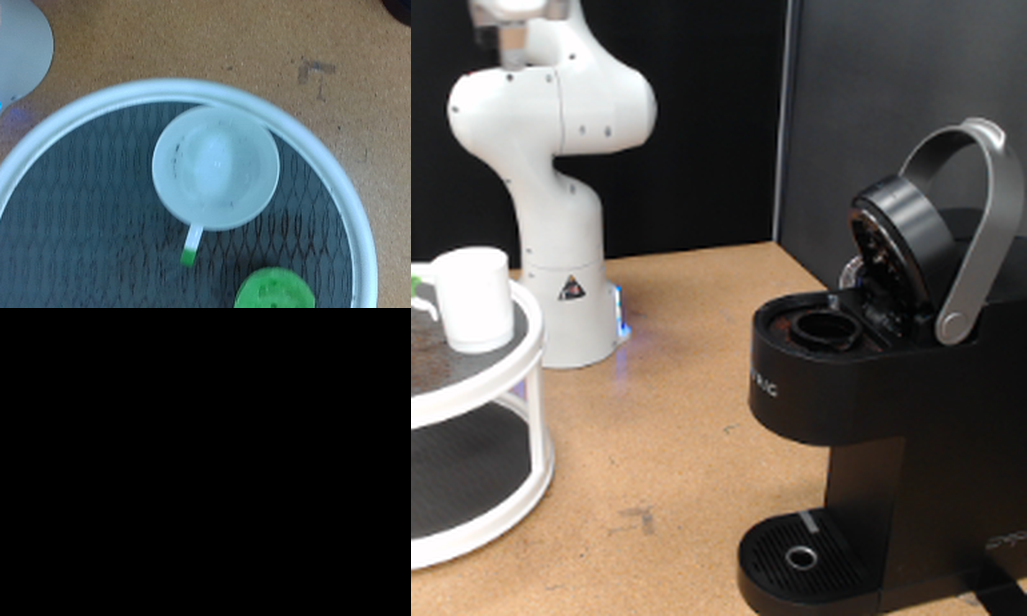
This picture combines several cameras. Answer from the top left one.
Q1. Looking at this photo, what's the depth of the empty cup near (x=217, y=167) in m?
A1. approximately 0.301m

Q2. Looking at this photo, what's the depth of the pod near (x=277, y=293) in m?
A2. approximately 0.272m

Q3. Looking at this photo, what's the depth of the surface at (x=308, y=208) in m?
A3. approximately 0.309m

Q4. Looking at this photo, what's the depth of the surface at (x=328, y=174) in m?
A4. approximately 0.304m

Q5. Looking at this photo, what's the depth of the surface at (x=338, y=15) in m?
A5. approximately 0.498m

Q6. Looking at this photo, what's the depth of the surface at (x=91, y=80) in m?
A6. approximately 0.500m

